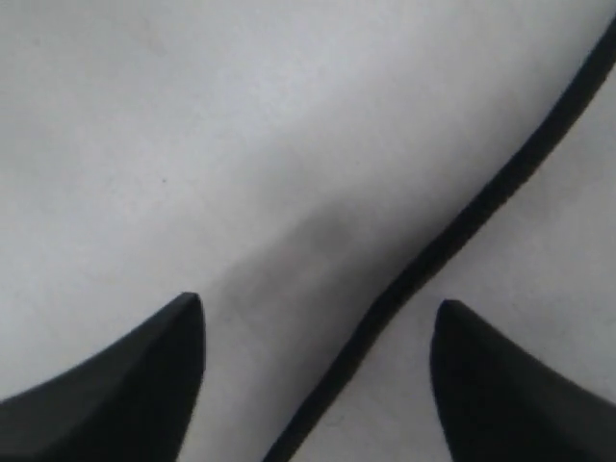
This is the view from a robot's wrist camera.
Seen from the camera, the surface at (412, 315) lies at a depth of 13.7 cm.
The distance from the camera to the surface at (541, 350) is 13.6 cm.
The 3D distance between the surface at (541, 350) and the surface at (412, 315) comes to 3.7 cm.
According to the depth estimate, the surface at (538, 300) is 13.3 cm from the camera.
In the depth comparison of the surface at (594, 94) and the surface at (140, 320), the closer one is the surface at (594, 94).
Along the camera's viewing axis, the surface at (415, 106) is 12.7 cm out.
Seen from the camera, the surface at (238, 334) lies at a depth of 14.3 cm.
